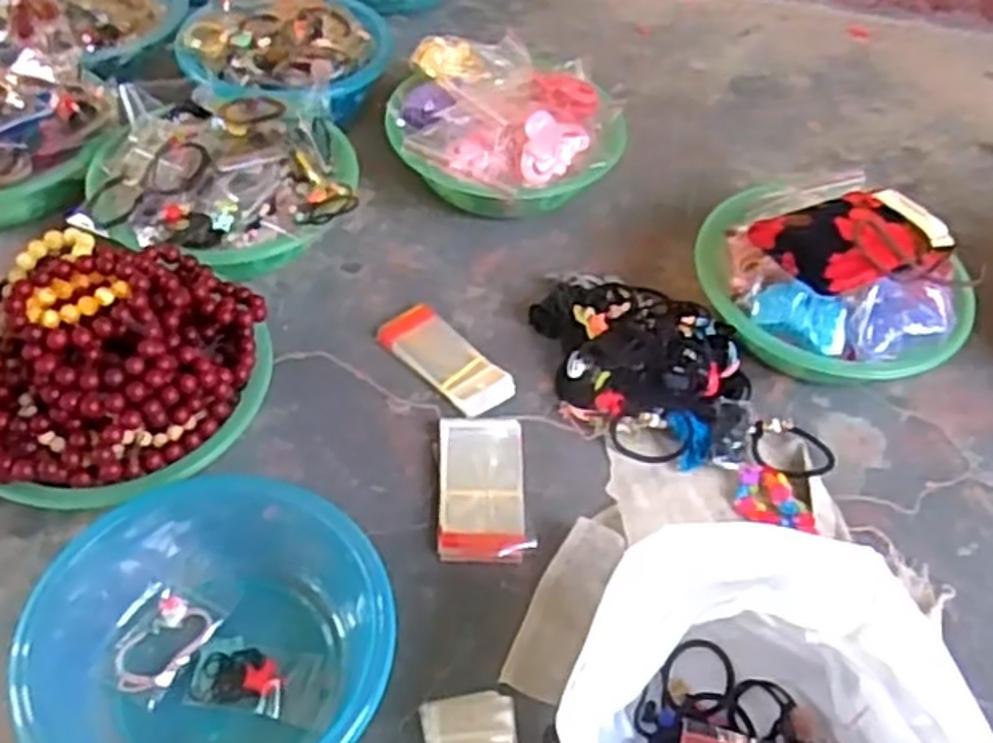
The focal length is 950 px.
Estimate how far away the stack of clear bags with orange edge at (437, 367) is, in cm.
82.1
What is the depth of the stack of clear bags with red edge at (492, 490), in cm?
73.8
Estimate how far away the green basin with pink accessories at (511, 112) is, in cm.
96.5
